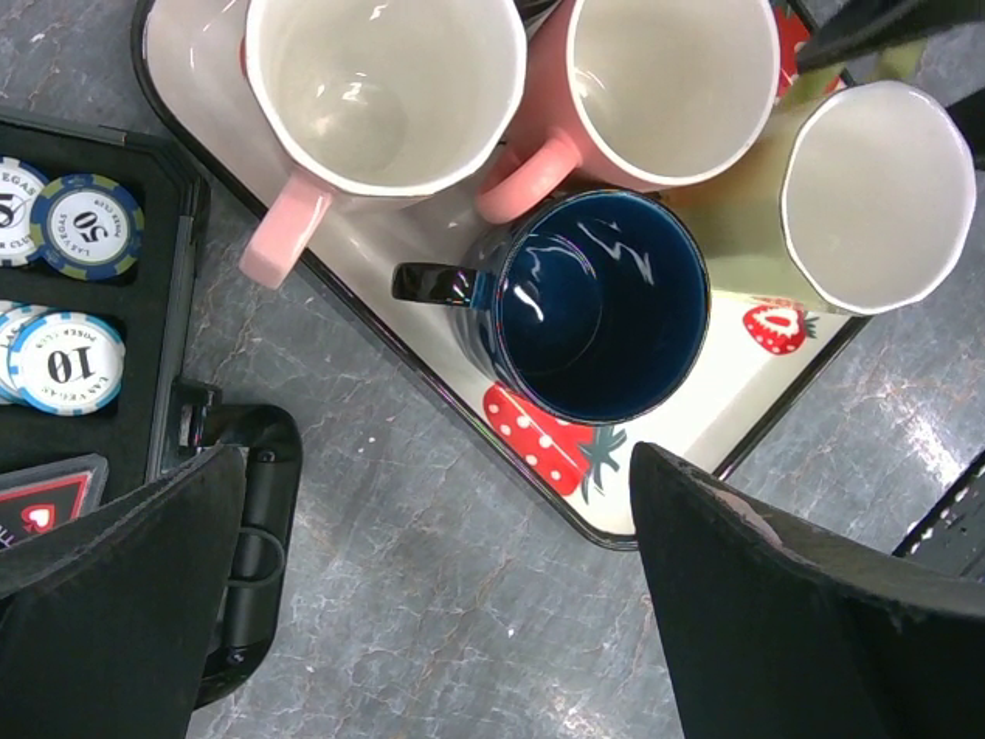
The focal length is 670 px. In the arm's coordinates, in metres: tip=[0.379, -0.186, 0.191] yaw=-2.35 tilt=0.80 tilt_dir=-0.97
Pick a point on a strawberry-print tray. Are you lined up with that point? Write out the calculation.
Strawberry-print tray: at (771, 345)
Spot straight below the gripper: (365, 377)
Offset right in the picture ≈ 0.224 m
Offset up in the picture ≈ 0.011 m
Picture right, in the arm's axes = (cos(yaw), sin(yaw)) = (cos(-2.35), sin(-2.35)) = (-0.703, -0.711)
Picture up, in the arm's axes = (-sin(yaw), cos(yaw)) = (0.711, -0.703)
Move = offset right · picture right + offset up · picture up = 0.224 · (-0.703, -0.711) + 0.011 · (0.711, -0.703) = (-0.150, -0.167) m
New position = tip + move = (0.379, -0.186) + (-0.150, -0.167) = (0.229, -0.353) m
Length of the move = √((-0.150)² + (-0.167)²) = 0.224 m
Lined up (within 0.02 m)? 0.224 ≥ 0.02, so no
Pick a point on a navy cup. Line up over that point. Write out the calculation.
Navy cup: at (579, 286)
Spot straight below the gripper: (365, 377)
Offset right in the picture ≈ 0.105 m
Offset up in the picture ≈ 0.043 m
Picture right, in the arm's axes = (cos(yaw), sin(yaw)) = (cos(-2.35), sin(-2.35)) = (-0.703, -0.711)
Picture up, in the arm's axes = (-sin(yaw), cos(yaw)) = (0.711, -0.703)
Move = offset right · picture right + offset up · picture up = 0.105 · (-0.703, -0.711) + 0.043 · (0.711, -0.703) = (-0.043, -0.105) m
New position = tip + move = (0.379, -0.186) + (-0.043, -0.105) = (0.336, -0.291) m
Length of the move = √((-0.043)² + (-0.105)²) = 0.113 m
Lined up already (within 0.02 m)? 0.113 ≥ 0.02, so no
